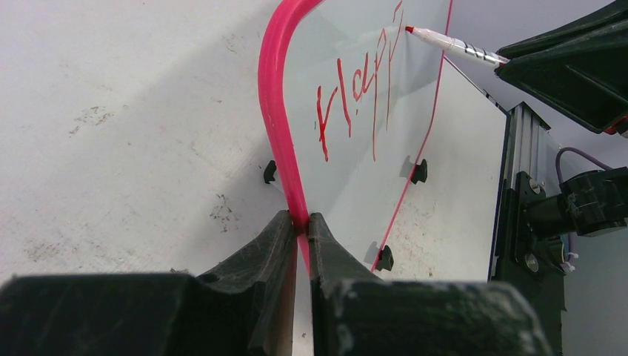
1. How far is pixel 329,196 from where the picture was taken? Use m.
0.169 m or so.
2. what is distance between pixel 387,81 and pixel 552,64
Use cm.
The distance is about 10.6 cm.
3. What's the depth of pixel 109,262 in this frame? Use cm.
Estimated at 24.5 cm.
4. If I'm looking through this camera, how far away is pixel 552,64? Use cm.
Roughly 20.5 cm.
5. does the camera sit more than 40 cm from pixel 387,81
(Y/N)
N.
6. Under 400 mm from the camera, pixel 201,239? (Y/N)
Y.
